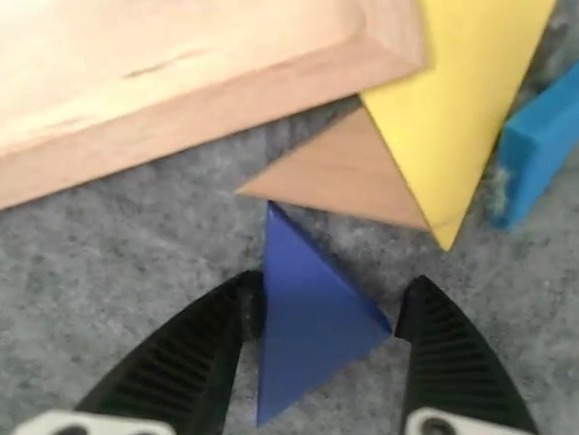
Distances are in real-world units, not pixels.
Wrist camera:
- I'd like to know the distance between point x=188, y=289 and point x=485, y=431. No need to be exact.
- ~7 centimetres.
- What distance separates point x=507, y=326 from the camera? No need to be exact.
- ~13 centimetres.
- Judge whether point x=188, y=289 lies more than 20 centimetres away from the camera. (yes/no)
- No.
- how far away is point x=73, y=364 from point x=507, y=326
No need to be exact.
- ~12 centimetres.
